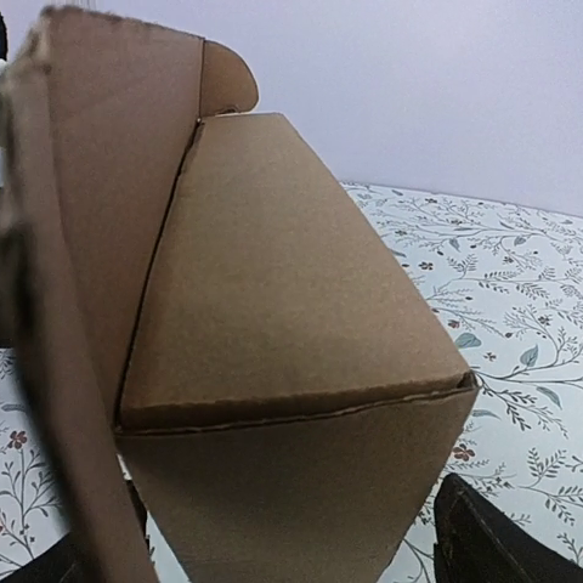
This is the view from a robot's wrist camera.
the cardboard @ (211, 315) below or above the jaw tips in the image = above
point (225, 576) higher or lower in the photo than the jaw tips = lower
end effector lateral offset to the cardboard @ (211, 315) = 15 millimetres to the left
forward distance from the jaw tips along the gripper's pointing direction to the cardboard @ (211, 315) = 8 millimetres
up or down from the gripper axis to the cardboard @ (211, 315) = up
